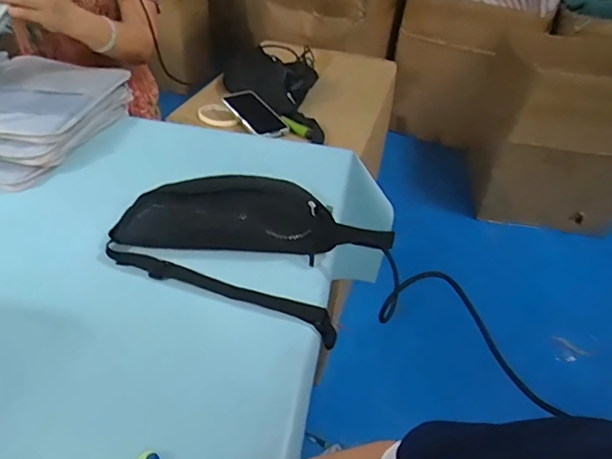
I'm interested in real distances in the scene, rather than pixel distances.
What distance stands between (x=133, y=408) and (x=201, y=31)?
2.164 metres

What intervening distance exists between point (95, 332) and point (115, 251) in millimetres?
124

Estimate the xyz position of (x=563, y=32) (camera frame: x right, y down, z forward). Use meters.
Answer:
(1.007, -0.771, 1.914)

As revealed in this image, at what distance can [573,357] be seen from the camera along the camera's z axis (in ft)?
4.794

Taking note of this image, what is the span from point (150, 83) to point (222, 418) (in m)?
0.975

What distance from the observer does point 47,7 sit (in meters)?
0.776

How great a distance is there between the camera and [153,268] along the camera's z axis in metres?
0.594

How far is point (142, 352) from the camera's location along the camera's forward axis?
1.653 feet

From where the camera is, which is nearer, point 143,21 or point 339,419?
point 143,21

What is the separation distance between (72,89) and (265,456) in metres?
0.712

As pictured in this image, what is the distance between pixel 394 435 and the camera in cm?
118.8

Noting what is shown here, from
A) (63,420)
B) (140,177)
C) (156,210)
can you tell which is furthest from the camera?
(140,177)

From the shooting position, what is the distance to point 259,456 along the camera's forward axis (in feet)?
1.469

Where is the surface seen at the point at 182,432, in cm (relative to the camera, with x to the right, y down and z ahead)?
(-11.5, 19.0, 45.9)

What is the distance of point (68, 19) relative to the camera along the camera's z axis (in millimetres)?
817

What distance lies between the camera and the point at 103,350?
50.6cm

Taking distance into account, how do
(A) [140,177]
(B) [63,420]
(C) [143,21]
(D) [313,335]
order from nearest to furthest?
(B) [63,420]
(D) [313,335]
(A) [140,177]
(C) [143,21]

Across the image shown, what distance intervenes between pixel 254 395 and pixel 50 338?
0.226m

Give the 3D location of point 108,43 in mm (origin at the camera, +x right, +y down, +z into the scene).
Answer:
(-373, -350, 923)

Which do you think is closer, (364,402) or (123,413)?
(123,413)

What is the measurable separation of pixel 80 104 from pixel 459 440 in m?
0.759

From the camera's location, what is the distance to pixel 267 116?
3.149 feet
